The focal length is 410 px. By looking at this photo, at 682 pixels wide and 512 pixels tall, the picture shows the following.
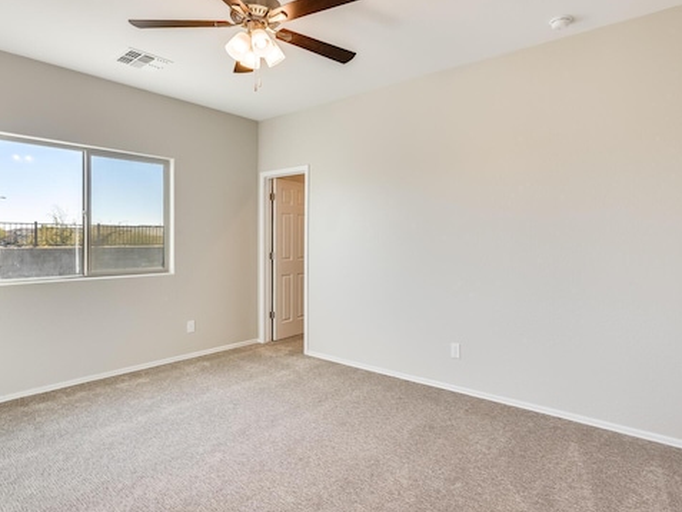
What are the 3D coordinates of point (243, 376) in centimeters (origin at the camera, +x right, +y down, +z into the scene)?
(-89, 111, 386)

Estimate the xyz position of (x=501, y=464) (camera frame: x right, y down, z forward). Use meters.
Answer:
(0.91, 1.17, 2.34)

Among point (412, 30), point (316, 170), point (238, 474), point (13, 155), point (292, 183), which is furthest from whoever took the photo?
point (292, 183)

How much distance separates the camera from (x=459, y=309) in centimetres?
340

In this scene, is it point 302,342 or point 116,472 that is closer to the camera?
point 116,472

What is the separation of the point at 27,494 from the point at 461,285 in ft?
9.80

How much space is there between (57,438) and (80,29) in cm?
271

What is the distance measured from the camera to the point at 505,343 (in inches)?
125

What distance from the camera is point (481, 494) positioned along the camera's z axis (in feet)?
6.82

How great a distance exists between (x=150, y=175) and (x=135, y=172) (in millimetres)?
149

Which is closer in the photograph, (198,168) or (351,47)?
(351,47)

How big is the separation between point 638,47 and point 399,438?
2.94 meters

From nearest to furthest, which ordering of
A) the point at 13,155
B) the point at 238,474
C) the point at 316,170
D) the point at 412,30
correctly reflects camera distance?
the point at 238,474, the point at 412,30, the point at 13,155, the point at 316,170

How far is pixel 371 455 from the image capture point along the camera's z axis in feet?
8.07

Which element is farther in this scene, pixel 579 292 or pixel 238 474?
pixel 579 292

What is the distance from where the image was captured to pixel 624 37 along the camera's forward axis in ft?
8.43

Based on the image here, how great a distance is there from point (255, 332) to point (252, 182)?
1.83 meters

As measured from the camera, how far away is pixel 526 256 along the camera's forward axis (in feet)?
9.94

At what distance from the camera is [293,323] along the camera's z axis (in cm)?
540

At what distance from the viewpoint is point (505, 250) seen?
123 inches

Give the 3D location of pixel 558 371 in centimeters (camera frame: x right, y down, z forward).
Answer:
(156, 82, 292)

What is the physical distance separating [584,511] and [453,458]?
68 cm

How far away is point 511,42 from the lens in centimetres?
287
